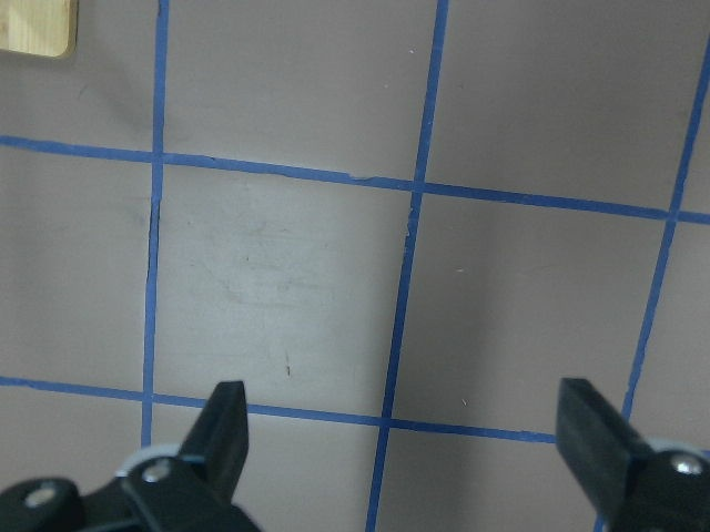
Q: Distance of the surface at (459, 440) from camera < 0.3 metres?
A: no
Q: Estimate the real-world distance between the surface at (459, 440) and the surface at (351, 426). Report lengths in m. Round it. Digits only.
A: 0.11
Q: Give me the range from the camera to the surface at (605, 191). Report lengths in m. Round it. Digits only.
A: 0.48
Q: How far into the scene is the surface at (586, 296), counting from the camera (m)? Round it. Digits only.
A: 0.50
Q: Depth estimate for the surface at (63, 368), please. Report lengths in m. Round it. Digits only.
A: 0.51
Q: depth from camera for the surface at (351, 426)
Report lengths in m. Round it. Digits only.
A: 0.52
